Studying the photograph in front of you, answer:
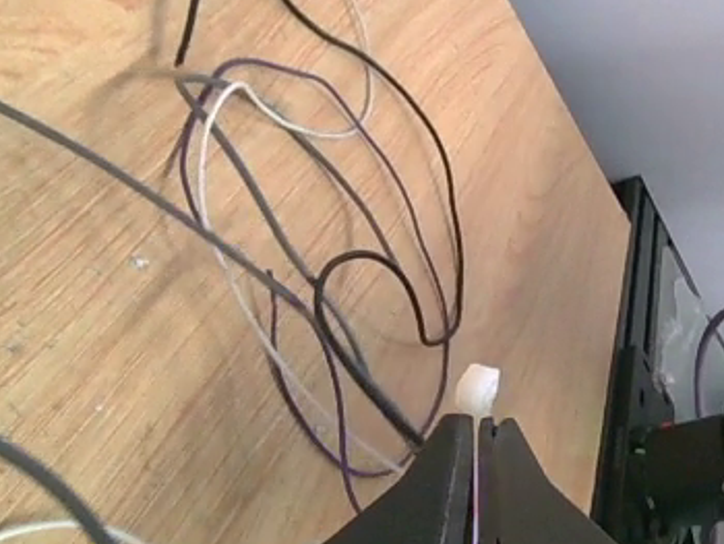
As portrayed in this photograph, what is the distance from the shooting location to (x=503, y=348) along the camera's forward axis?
0.411m

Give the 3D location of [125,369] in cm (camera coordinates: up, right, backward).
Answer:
(-2.8, -6.5, -23.4)

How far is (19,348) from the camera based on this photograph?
0.213 meters

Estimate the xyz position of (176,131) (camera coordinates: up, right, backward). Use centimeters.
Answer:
(4.6, -6.0, -28.3)

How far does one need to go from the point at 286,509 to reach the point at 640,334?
1.317ft

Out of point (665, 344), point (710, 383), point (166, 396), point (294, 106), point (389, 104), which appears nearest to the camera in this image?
point (166, 396)

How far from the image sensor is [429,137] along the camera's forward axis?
0.421 m

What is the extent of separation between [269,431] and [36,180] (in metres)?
0.101

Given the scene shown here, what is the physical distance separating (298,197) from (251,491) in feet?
0.391

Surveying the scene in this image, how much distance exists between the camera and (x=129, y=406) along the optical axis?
0.231 meters

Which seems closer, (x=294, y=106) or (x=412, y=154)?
(x=294, y=106)

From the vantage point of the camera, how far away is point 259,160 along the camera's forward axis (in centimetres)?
31.1

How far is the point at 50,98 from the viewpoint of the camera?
248mm

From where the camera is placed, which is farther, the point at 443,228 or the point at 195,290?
the point at 443,228

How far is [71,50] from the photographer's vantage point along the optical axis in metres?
0.260

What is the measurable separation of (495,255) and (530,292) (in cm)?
3.9

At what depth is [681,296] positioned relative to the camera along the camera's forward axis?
68.5cm

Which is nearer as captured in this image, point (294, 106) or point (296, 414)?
point (296, 414)

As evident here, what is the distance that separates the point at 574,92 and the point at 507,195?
254 mm

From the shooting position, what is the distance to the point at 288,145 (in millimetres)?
327

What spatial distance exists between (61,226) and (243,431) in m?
0.080

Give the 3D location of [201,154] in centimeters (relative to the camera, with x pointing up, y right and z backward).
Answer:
(3.9, -5.3, -28.8)

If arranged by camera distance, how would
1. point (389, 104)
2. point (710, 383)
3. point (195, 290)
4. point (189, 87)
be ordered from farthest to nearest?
point (710, 383) > point (389, 104) > point (189, 87) > point (195, 290)
